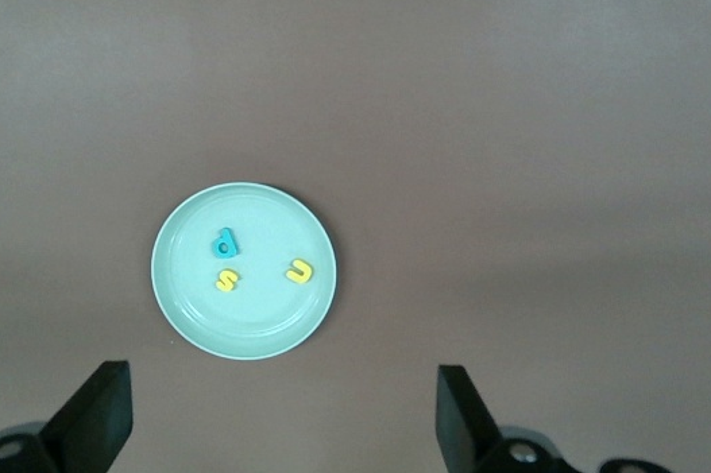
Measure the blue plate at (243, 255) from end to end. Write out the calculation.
Actual span ≈ 19.9 cm
Edge pixels: (151, 270), (335, 270)
Apparent span = 335 - 151 = 184 px
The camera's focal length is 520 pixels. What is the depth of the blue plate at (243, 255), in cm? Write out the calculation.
Distance from the camera = focal length · actual span / apparent span = 520 · 19.9 / 184 = 56.2 cm
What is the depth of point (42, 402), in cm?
61.8
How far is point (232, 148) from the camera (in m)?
0.565
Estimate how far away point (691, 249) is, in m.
0.572
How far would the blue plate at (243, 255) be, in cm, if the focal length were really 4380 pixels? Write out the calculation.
Distance from the camera = focal length · actual span / apparent span = 4380 · 19.9 / 184 = 473.7 cm
